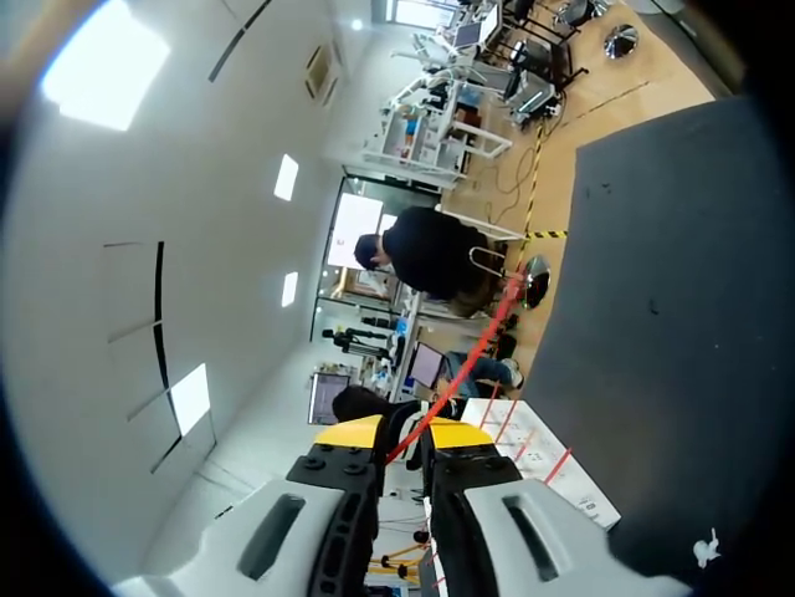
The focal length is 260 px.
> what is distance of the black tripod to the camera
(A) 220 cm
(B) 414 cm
(B) 414 cm
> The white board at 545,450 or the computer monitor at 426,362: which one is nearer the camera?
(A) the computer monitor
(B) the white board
(B) the white board
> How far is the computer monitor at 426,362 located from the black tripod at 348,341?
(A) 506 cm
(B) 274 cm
(B) 274 cm
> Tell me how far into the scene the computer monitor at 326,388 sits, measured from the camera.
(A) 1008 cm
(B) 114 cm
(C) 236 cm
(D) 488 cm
(C) 236 cm
